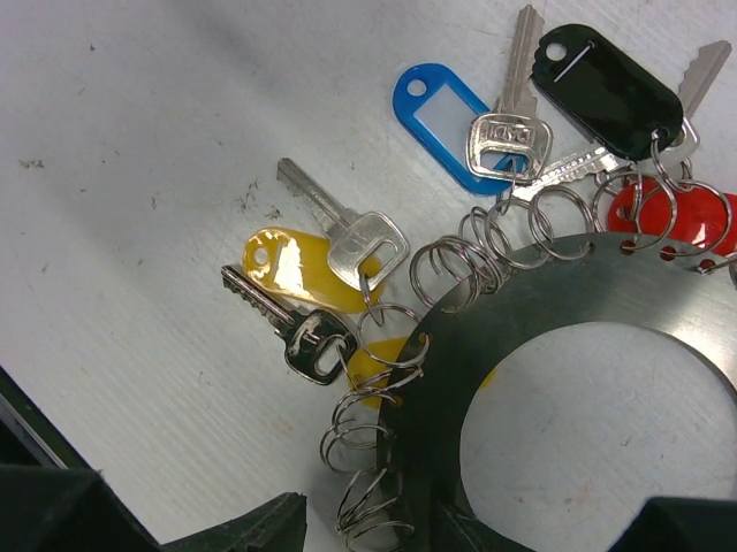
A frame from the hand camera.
Q: What's the distance to the point at <279, 368> from the camera position (cm)? Round it. Format: JSON
A: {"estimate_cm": 15}
Q: Say the depth of the point at <97, 353>. Report lengths in cm. Round it. Format: JSON
A: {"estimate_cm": 16}
Q: Depth difference? the point at <204, 204> vs. the point at <683, 109>. Report lengths in cm. Round it. Format: JSON
A: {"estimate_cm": 3}
Q: What's the camera depth reading for the point at <415, 94> (cm)? Round it. Format: JSON
A: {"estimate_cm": 13}
Q: Checking: how far is the point at <677, 335> from my camera right now (cm)? Round it. Format: JSON
A: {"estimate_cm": 13}
